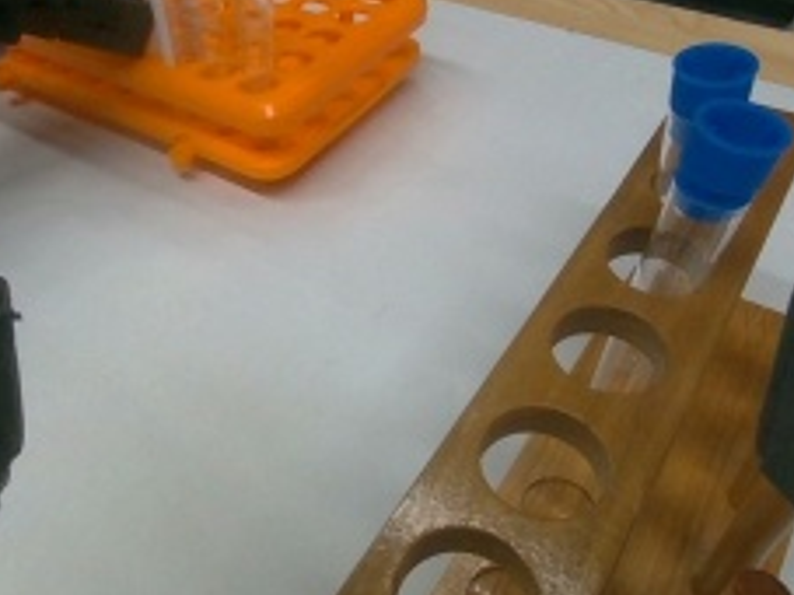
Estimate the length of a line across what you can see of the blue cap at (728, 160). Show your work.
Physical size: about 1.4 cm
Edge pixels: (690, 134), (759, 182)
Apparent size = sqrt((759 - 690)^2 + (182 - 134)^2) = 84 px
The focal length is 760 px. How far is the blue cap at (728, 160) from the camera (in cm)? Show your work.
Distance = focal length * physical size / apparent size = 760 * 1.4 / 84 = 12.7 cm
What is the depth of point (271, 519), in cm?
22.4
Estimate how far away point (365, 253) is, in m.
0.303
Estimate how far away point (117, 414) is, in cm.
25.6
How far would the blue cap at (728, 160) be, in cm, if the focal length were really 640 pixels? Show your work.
Distance = focal length * physical size / apparent size = 640 * 1.4 / 84 = 10.7 cm
